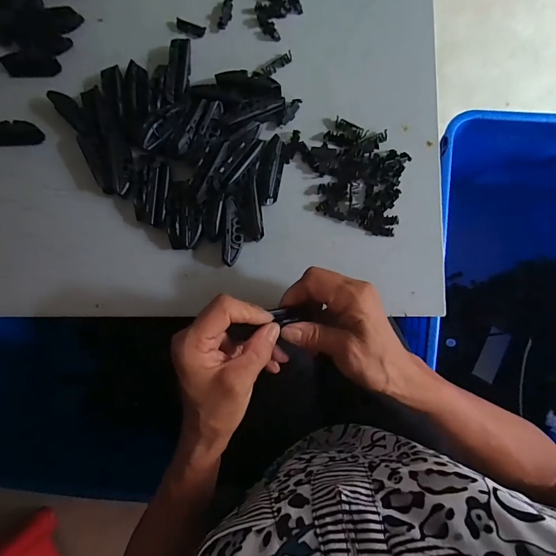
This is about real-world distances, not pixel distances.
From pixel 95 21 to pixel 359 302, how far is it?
0.448 metres

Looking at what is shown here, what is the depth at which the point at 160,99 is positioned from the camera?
38.2 cm

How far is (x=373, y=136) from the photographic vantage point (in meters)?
0.364

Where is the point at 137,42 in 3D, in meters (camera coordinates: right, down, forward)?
(-0.162, -0.273, 0.413)

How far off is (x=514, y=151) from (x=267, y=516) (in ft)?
2.929

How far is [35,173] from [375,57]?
15.85 inches

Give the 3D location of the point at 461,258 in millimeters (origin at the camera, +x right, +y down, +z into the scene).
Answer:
(453, -49, 878)

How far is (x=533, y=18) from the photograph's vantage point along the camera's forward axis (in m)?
0.932

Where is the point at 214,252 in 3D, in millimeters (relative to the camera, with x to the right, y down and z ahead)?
(-68, -28, 378)

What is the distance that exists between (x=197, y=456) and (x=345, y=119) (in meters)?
0.346

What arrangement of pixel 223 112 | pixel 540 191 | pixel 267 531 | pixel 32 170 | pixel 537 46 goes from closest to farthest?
1. pixel 267 531
2. pixel 223 112
3. pixel 32 170
4. pixel 540 191
5. pixel 537 46

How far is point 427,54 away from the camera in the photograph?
368 millimetres

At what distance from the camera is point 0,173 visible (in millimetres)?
427

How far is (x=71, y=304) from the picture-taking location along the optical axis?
39.4 cm

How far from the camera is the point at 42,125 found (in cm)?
41.7

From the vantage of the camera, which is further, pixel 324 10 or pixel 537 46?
pixel 537 46

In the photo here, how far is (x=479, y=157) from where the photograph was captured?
2.695 ft

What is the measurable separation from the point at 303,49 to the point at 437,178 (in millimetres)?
199

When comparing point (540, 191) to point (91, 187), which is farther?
point (540, 191)

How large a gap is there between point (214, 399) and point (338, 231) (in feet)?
0.683

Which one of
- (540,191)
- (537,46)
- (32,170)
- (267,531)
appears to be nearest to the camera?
(267,531)

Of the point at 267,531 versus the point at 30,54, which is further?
the point at 30,54

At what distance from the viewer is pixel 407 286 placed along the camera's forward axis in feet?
1.174
